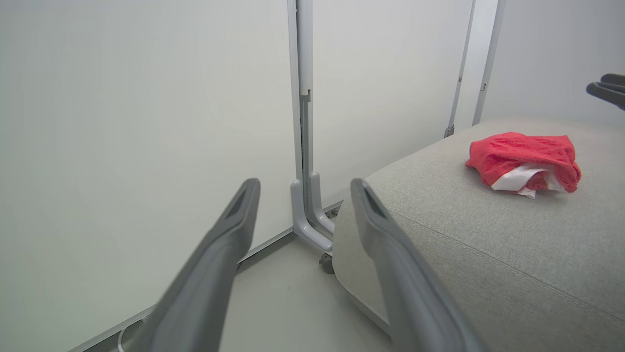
> In terms of distance to the camera, which is greater: the spot at x=178, y=126 or the grey post seen at x=303, y=98?
Looks like the grey post seen at x=303, y=98.
> Determine whether the pale wall panel seen at x=147, y=122 is positioned at a distance of less than 20 centimeters from the camera. (Y/N)
N
> Say whether the spot at x=243, y=69 is located less than 69 centimeters from the camera that shot this. (Y/N)
Y
> need distance the pale wall panel seen at x=147, y=122 to the spot at x=381, y=186
Report lengths in centimeters.
It's about 46.2 centimeters.
> So how far away from us is the spot at x=84, y=301 in this picture in centimeters?
It's about 43.8 centimeters away.
> Nearer to camera: the spot at x=559, y=17, or the spot at x=132, y=15?
The spot at x=132, y=15 is closer to the camera.
> Work out how far the spot at x=84, y=301 is from the grey post seen at x=303, y=98. Report lengths in centimeters.
That's roughly 66.7 centimeters.
> Quick one: depth of the spot at x=530, y=149 in centimeters?
I'd estimate 36.9 centimeters.
